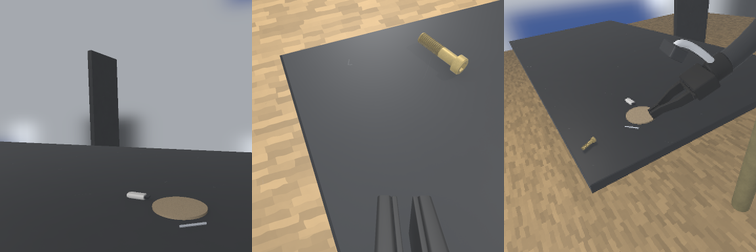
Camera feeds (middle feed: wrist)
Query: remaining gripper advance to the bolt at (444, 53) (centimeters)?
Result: 18.1 centimeters
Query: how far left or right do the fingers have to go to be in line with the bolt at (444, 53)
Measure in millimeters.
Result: Right by 51 millimeters
